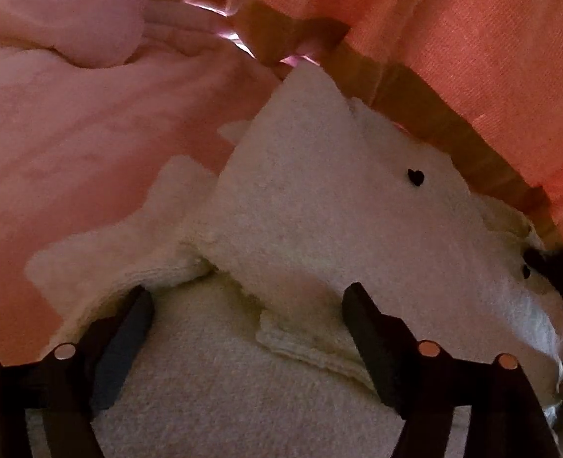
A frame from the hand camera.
How far into the scene is the point at pixel (68, 9), counting from the camera? Tell me briefly.
Answer: Depth: 5.6 inches.
dist the point at pixel (68, 9) to the pink blanket at pixel (0, 162)? Tell me briefly.
Answer: 5.6 inches
Quick one: depth of the small garment at pixel (325, 202)? Tell me briefly.
Answer: The depth is 6.3 inches.
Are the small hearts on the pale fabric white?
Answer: No, they're black.
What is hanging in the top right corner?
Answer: It looks like an orange-red curtain.
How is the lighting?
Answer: The scene is dim, with a warm reddish tint.
I need the actual distance from the small garment at pixel (325, 202) to point (388, 111), not the on-screen one. Tell me briefly.
Answer: Roughly 7.4 inches in a straight line.
